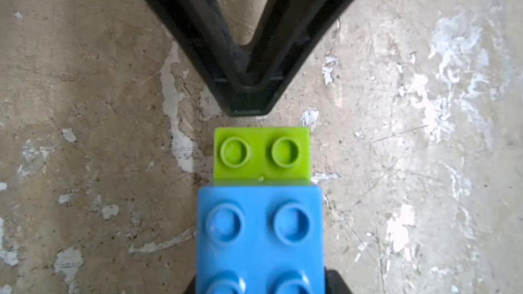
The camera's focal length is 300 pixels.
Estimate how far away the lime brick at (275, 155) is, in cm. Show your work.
Real span ≈ 3.0 cm
Edges: (213, 156), (310, 155)
Span in pixels = √((310 - 213)² + (156 - 155)²) = 97 px
Distance = focal length × real span / span in pixels = 300 × 3.0 / 97 = 9.3 cm
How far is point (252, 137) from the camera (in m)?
0.094
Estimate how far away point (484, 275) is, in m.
0.125
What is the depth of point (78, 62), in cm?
14.6
